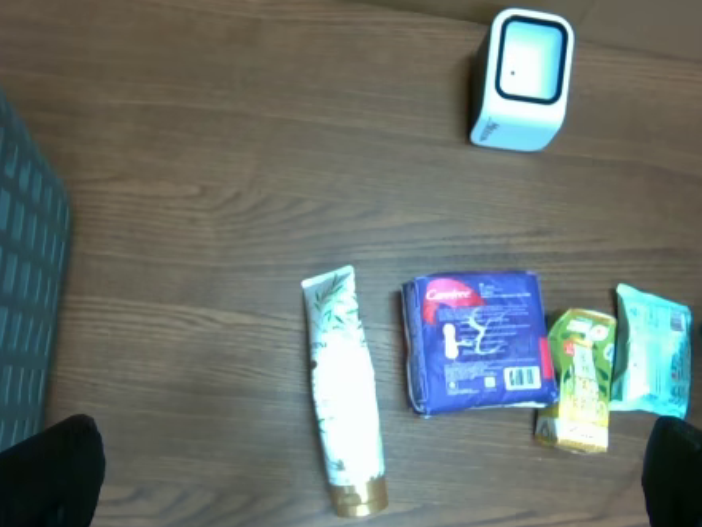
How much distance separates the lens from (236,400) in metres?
0.478

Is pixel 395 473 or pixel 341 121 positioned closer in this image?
pixel 395 473

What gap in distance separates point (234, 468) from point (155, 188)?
0.278 metres

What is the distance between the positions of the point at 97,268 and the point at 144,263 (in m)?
0.041

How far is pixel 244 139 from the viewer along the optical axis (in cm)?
54.1

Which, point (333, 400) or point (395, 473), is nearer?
point (333, 400)

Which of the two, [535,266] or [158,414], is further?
[535,266]

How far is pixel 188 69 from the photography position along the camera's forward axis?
0.552 m

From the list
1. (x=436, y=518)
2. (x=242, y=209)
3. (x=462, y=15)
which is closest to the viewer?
(x=436, y=518)

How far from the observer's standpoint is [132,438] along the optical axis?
459 mm

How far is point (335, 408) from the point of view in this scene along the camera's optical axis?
0.442 m

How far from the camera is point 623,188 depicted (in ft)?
1.924

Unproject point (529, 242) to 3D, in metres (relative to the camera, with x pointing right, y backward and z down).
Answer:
(0.194, -0.555, -0.022)

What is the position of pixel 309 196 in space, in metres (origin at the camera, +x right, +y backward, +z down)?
(-0.042, -0.535, -0.069)

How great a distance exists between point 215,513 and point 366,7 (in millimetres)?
555

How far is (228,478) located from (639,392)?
0.400 metres

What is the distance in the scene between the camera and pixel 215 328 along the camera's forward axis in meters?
0.491

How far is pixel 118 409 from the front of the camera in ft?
1.520

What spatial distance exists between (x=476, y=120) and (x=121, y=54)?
1.246 ft

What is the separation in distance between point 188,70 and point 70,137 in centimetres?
13.7

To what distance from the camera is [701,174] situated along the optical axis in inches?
23.81

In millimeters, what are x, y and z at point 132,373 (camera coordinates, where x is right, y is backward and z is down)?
(-197, -472, 99)

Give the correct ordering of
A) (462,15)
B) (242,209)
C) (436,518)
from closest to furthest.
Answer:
(436,518) → (242,209) → (462,15)
